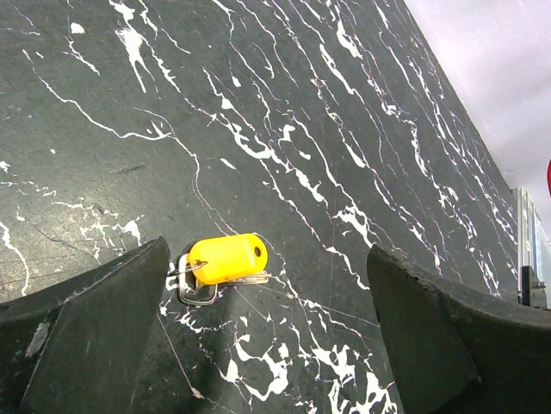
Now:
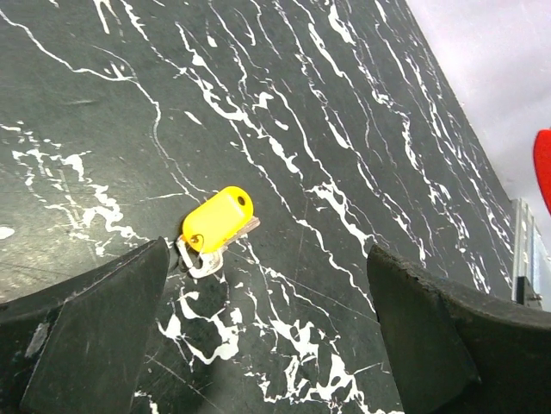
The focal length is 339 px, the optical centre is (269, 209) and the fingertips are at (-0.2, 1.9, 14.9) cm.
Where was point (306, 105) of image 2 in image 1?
[325, 130]
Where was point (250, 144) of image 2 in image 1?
[279, 180]
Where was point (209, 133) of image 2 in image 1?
[243, 176]
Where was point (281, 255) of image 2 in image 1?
[316, 285]
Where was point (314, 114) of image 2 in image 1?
[332, 138]
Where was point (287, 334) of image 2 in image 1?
[327, 360]
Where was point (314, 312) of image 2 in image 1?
[348, 335]
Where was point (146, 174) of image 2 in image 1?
[194, 228]
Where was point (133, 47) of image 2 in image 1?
[169, 101]
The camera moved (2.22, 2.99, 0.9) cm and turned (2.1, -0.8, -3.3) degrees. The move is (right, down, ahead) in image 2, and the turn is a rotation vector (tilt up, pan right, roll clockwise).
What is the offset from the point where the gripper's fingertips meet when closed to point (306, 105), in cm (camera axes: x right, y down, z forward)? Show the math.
In image 1: (325, 130)
Lens distortion: small
Corrected for the turn = (325, 130) rotated by (-2.1, 0.8, 3.3) degrees = (334, 146)
Shift in y = 146 − 105 = 41 px
Pixels from centre = 146 − 209 = -63 px
Depth = (focal length × move down − pixels from centre × move ahead) / shift = (339 × 2.99 − (-63) × 0.9) / 41 = (1013.61 − (-56.7)) / 41 = 1070.31 / 41 = 26.1 cm
Right of the camera = (x − centre x) × depth / focal length = (306 − 269) × 26.1 / 339 = 2.8 cm
Down from the camera = (y − centre y) × depth / focal length = (105 − 209) × 26.1 / 339 = -8.0 cm
From the fingertips = (right, down, depth) − fingertips = (2.8, -8.0, 26.1) − (-0.2, 1.9, 14.9) = (3.0, -9.9, 11.2) cm
Between the fingers? no
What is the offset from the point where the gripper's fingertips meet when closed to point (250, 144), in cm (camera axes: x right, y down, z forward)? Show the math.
In image 1: (279, 180)
Lens distortion: small
Corrected for the turn = (279, 180) rotated by (-2.1, 0.8, 3.3) degrees = (285, 193)
Shift in y = 193 − 144 = 49 px
Pixels from centre = 193 − 209 = -16 px
Depth = (focal length × move down − pixels from centre × move ahead) / shift = (339 × 2.99 − (-16) × 0.9) / 49 = (1013.61 − (-14.4)) / 49 = 1028.01 / 49 = 21.0 cm
Right of the camera = (x − centre x) × depth / focal length = (250 − 269) × 21.0 / 339 = -1.2 cm
Down from the camera = (y − centre y) × depth / focal length = (144 − 209) × 21.0 / 339 = -4.0 cm
From the fingertips = (right, down, depth) − fingertips = (-1.2, -4.0, 21.0) − (-0.2, 1.9, 14.9) = (-1.0, -5.9, 6.1) cm
Between the fingers? no
